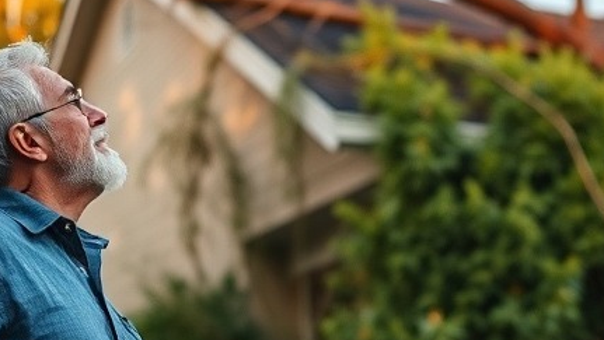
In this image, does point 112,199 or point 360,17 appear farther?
point 112,199

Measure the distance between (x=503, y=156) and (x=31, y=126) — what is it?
5.88m

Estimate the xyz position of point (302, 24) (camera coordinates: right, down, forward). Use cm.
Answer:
(0, -123, 1103)

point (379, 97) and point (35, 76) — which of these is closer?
point (35, 76)

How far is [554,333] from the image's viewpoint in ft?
24.1

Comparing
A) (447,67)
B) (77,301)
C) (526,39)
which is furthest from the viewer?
(526,39)

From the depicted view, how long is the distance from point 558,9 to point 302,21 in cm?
577

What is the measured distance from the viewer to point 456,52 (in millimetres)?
8329

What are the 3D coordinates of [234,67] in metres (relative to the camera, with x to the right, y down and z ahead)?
(-0.55, -0.83, 10.62)

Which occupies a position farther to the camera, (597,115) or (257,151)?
(257,151)

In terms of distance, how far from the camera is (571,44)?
10.4 metres

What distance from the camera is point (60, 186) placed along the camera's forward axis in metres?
2.41

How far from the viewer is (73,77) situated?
14.7 m

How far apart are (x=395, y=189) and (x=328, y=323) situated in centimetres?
96

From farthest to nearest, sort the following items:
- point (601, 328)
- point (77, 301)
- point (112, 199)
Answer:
1. point (112, 199)
2. point (601, 328)
3. point (77, 301)

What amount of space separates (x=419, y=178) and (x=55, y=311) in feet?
19.1

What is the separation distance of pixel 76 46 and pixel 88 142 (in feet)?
39.8

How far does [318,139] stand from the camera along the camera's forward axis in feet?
28.4

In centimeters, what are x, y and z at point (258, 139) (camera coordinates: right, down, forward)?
(-35, -25, 1060)

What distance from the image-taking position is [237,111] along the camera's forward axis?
430 inches

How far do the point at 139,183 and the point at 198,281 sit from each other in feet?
3.59

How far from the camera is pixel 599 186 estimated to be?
7.76 metres

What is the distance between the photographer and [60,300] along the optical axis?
2.19m
